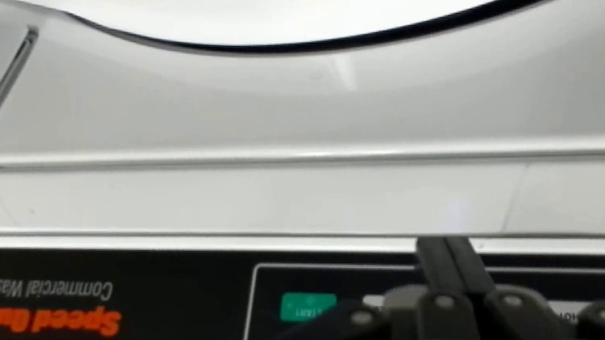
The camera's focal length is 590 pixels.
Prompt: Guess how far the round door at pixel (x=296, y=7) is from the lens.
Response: 12.2 in.

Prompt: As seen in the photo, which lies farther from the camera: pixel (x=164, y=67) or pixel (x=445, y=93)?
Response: Pixel (x=164, y=67).

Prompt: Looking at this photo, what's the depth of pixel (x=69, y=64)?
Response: 14.8 in.

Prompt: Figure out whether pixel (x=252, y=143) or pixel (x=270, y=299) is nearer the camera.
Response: Pixel (x=270, y=299).

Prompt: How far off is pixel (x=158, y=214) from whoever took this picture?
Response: 11.4 in.

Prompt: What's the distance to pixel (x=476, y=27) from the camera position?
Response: 12.0 in.

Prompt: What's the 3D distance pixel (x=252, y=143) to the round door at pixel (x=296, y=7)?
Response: 2.9 in.

